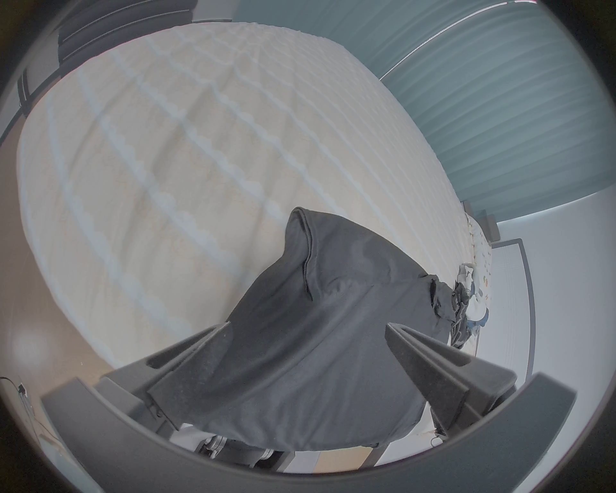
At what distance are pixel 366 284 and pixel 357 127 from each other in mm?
354

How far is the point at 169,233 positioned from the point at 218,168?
0.085m

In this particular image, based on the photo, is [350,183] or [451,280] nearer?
[350,183]

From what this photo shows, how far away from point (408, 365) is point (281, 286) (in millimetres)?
133

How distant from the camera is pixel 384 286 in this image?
259 mm

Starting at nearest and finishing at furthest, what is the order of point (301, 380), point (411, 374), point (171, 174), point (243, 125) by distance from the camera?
point (411, 374), point (171, 174), point (301, 380), point (243, 125)

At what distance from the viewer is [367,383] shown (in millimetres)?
204

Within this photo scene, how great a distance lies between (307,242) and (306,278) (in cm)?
4.2

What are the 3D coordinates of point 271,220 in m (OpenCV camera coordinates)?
(-0.039, -0.029, 0.181)

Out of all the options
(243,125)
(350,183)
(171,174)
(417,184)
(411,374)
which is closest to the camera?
(411,374)

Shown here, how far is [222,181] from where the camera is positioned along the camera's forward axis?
0.527 ft

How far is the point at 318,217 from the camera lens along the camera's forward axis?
211 mm

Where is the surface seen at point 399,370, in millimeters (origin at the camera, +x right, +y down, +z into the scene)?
(178, 240, 249)

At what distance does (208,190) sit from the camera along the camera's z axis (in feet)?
0.498

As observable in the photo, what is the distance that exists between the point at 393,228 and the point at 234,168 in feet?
0.966

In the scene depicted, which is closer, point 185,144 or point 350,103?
point 185,144

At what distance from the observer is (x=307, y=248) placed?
0.195 m

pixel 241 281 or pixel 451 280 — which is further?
pixel 451 280

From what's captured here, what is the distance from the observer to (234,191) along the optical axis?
0.166 metres

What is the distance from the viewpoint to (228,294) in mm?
144

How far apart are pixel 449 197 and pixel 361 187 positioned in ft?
2.914

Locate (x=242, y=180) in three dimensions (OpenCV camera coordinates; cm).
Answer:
(-7.3, -7.4, 17.2)

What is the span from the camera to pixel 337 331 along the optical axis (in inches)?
7.64
